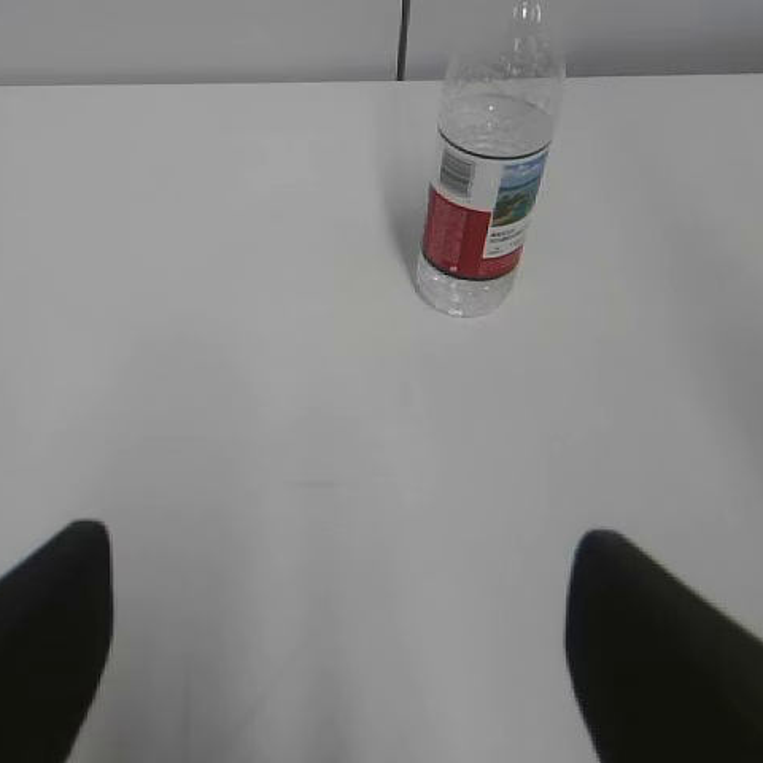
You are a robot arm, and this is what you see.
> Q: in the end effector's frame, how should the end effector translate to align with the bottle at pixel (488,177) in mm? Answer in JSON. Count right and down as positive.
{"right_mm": 76, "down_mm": -18}
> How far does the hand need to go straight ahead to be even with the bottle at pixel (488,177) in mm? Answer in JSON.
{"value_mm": 325}
